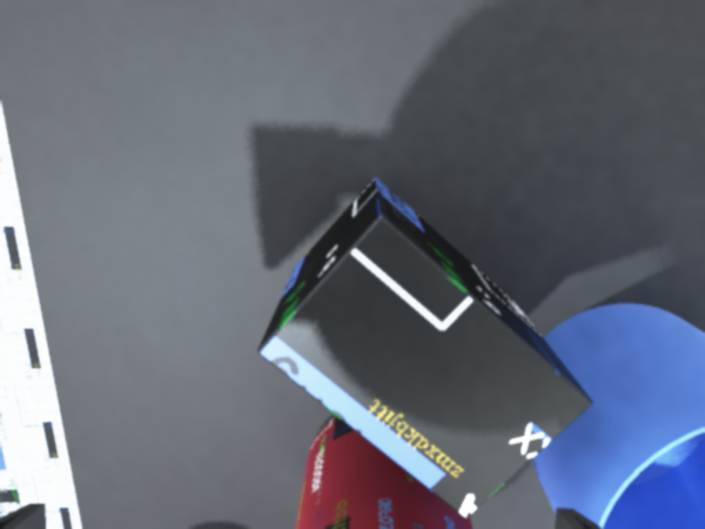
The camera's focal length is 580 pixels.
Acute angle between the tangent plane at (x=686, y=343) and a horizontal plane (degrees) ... 89
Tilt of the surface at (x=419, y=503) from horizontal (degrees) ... 90
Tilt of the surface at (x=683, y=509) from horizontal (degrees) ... 89
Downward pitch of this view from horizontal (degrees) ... 75
